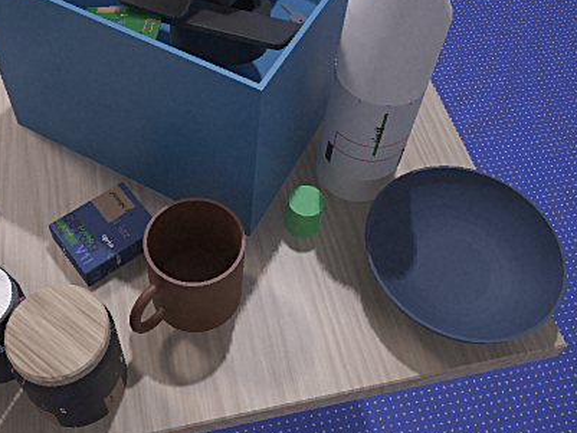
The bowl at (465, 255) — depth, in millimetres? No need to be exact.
700 millimetres.

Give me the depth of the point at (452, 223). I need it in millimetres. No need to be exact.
718 millimetres.

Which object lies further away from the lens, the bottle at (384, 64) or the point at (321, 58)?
The point at (321, 58).

